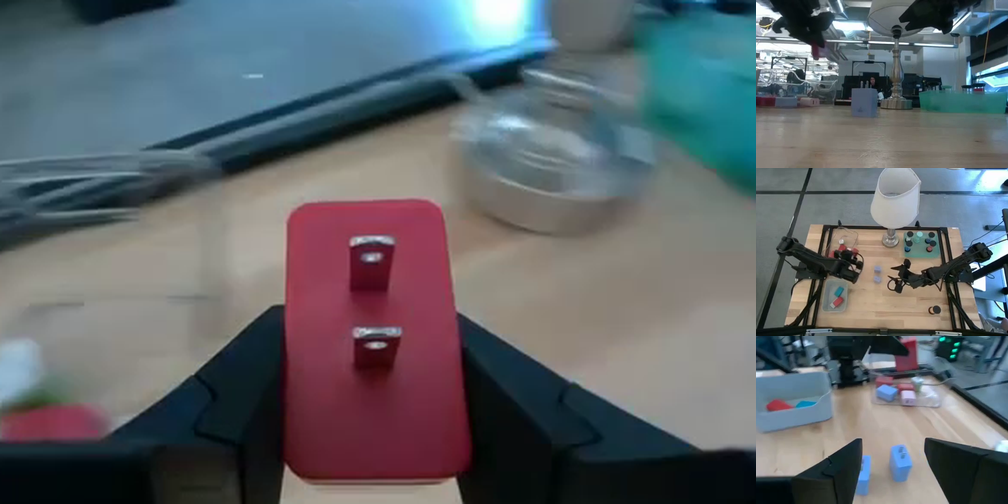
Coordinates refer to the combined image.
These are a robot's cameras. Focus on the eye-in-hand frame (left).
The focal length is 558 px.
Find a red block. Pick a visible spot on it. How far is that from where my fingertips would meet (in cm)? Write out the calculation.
Where the fingertips would meet: at (361, 333), depth ~ 11.0 cm
Red block: at (374, 334), depth ~ 7.8 cm
Forward = object depth - fingertip depth = 7.8 - 11.0 = -3.2 cm
Right of the fingertips ~ -0.1 cm
Down from the fingertips ~ -0.5 cm
Straight-line distance = sqrt(forward**2 + right**2 + down**2) = sqrt((-3.2)**2 + (-0.1)**2 + (-0.5)**2) = 3.2 cm
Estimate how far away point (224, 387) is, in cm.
7.2
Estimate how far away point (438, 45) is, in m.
2.183
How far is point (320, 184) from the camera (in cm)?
42.1
